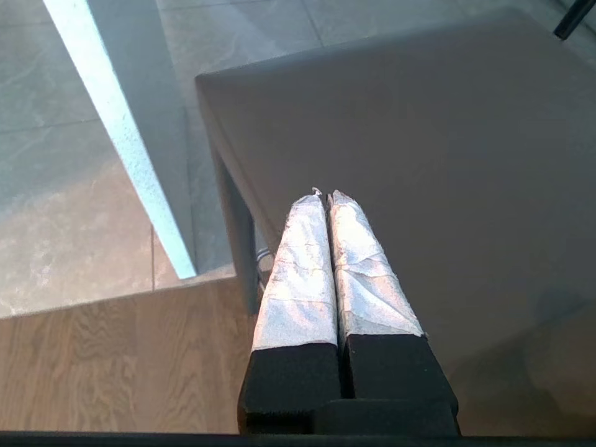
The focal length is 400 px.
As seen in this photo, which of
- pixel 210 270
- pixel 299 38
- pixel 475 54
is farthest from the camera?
pixel 299 38

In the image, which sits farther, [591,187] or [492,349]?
[591,187]

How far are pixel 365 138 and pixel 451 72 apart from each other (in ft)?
0.449

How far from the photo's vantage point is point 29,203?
1.019 meters

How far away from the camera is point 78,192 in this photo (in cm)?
104.2

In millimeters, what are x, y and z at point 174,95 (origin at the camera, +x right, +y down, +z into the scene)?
(-323, -335, 1052)

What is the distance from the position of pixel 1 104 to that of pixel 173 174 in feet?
2.764

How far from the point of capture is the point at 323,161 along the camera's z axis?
325mm

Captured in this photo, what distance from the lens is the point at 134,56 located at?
24.10 inches

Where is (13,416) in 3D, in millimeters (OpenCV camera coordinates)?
(-543, 369, 745)

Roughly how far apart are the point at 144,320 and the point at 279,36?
1.097m

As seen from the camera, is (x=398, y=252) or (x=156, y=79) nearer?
(x=398, y=252)

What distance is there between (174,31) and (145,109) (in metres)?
1.012

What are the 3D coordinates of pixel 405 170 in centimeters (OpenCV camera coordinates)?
(8.4, -4.2, 31.9)

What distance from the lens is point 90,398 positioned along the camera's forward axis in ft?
2.511

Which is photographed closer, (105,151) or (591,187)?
(591,187)

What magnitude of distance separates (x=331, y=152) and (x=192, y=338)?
2.088 feet

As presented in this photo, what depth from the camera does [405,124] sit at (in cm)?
35.1

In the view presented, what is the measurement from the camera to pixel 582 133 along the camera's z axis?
0.356m

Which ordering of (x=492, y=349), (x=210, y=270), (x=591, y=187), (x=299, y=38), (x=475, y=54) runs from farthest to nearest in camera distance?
(x=299, y=38), (x=210, y=270), (x=475, y=54), (x=591, y=187), (x=492, y=349)

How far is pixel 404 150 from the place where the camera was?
33.2cm

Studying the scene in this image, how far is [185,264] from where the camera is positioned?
2.843ft

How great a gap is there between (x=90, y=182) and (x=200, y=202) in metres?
0.309
